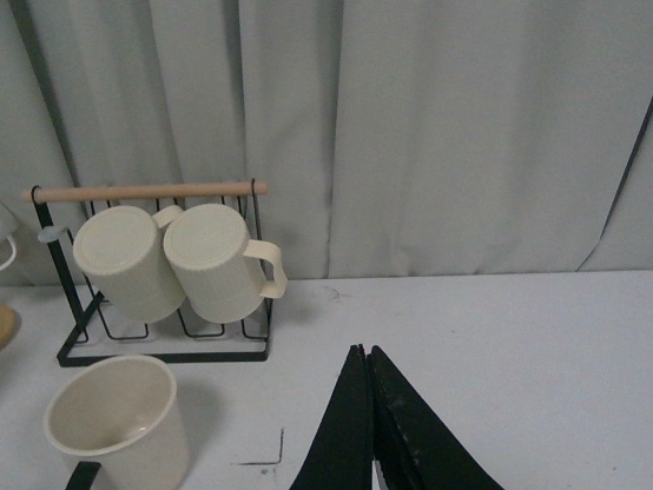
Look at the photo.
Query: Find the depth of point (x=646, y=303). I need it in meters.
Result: 0.574 meters
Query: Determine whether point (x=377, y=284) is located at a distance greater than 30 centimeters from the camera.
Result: yep
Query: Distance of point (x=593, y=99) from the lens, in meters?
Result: 0.474 meters
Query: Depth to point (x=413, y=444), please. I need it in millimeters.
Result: 69 millimeters
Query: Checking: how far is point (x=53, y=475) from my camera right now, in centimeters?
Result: 37.9 centimeters
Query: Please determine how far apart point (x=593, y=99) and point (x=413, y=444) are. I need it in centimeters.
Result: 50.7 centimeters
